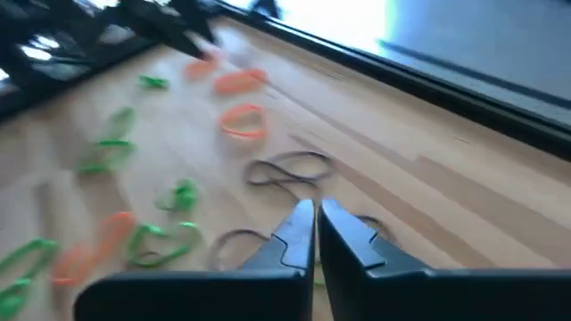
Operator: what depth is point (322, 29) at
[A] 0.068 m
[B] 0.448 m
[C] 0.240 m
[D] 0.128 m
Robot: [B]
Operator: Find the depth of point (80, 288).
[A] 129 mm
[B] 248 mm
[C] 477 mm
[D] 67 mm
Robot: [B]
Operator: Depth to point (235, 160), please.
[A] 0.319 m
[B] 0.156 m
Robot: [A]
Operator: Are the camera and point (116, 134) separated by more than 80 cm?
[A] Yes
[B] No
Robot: [B]
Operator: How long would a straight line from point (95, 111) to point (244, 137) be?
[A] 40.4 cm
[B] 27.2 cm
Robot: [B]
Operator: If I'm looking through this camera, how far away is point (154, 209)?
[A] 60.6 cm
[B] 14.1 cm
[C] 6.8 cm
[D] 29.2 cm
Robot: [D]
